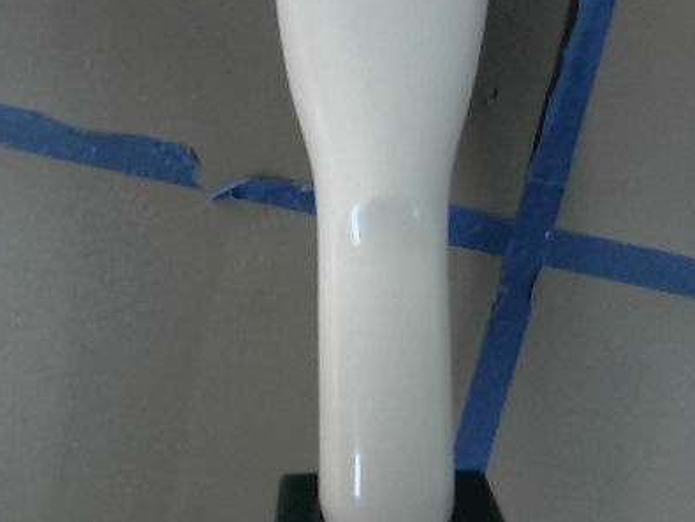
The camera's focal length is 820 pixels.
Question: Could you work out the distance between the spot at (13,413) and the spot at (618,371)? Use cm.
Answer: 15.4

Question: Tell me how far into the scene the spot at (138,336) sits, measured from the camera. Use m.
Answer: 0.204

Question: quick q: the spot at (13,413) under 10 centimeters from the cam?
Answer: No

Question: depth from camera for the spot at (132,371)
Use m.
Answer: 0.206

